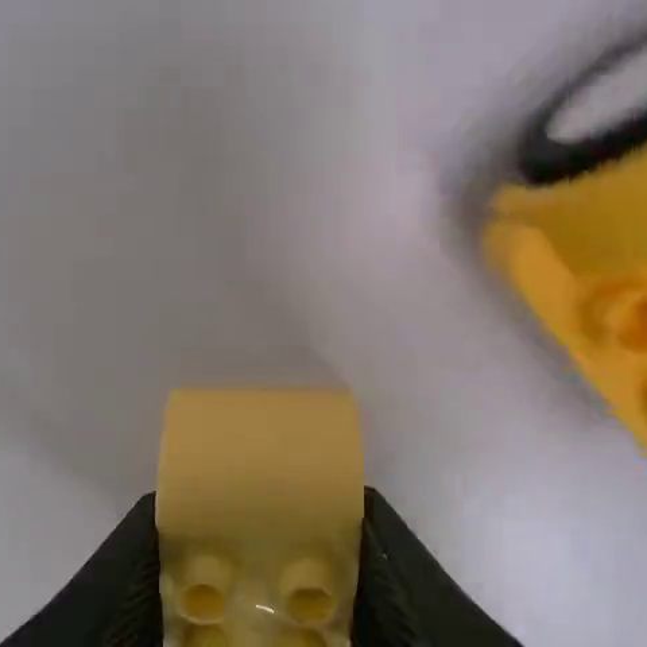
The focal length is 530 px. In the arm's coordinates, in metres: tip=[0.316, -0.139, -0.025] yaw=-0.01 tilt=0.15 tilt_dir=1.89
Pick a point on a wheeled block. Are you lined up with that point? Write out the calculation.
Wheeled block: pixel (611, 290)
Where the gripper would land: (259, 519)
Gap right in the picture ≈ 0.046 m
Gap up in the picture ≈ 0.045 m
Picture right, in the arm's axes = (cos(yaw), sin(yaw)) = (cos(-0.01), sin(-0.01)) = (1.000, -0.010)
Picture up, in the arm's axes = (-sin(yaw), cos(yaw)) = (0.010, 1.000)
Move = gap right · picture right + gap up · picture up = 0.046 · (1.000, -0.010) + 0.045 · (0.010, 1.000) = (0.046, 0.045) m
Target = tip + move = (0.316, -0.139) + (0.046, 0.045) = (0.362, -0.094) m
Length of the move = √(0.046² + 0.045²) = 0.064 m
Lined up (within 0.02 m)? 0.064 ≥ 0.02, so no
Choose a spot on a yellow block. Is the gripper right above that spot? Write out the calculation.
Yellow block: pixel (260, 465)
Where the gripper would land: (259, 519)
Gap right in the picture ≈ 0.001 m
Gap up in the picture ≈ 0.018 m
Picture right, in the arm's axes = (cos(yaw), sin(yaw)) = (cos(-0.01), sin(-0.01)) = (1.000, -0.010)
Picture up, in the arm's axes = (-sin(yaw), cos(yaw)) = (0.010, 1.000)
Move = gap right · picture right + gap up · picture up = 0.001 · (1.000, -0.010) + 0.018 · (0.010, 1.000) = (0.001, 0.018) m
Target = tip + move = (0.316, -0.139) + (0.001, 0.018) = (0.317, -0.121) m
Length of the move = √(0.001² + 0.018²) = 0.018 m
Lined up (within 0.02 m)? 0.018 < 0.02, so yes
